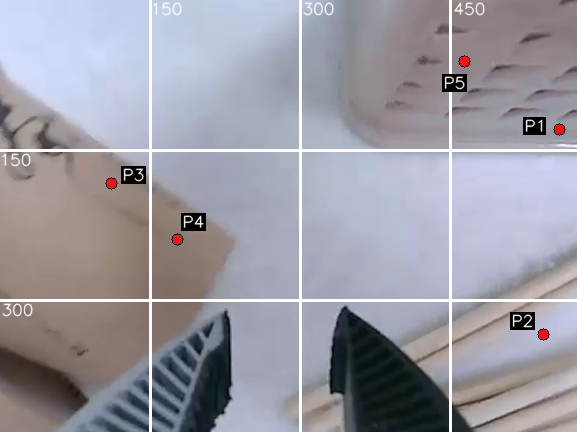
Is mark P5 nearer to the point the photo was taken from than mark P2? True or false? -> True
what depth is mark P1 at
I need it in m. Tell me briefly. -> The camera sees mark P1 at a depth of 0.168 m.
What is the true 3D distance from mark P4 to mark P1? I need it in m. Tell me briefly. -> From mark P4 to mark P1 it is 0.116 m.
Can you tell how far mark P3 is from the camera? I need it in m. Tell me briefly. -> Mark P3 is at a depth of 0.134 m.
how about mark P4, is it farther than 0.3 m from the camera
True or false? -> False
